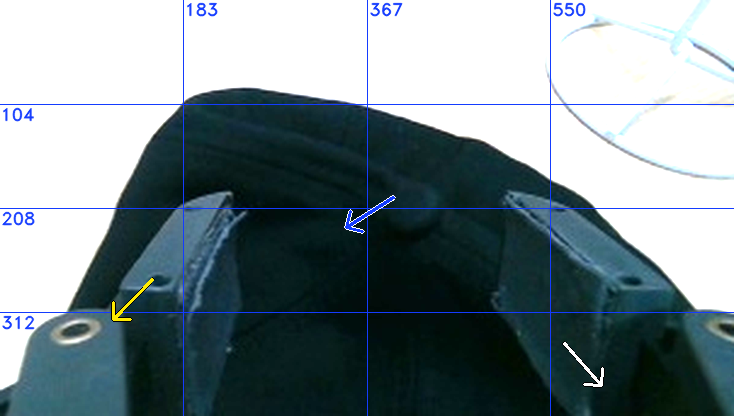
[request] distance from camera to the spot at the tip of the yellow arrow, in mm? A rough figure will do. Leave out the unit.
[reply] 64
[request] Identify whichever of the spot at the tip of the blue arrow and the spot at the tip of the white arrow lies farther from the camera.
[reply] spot at the tip of the blue arrow
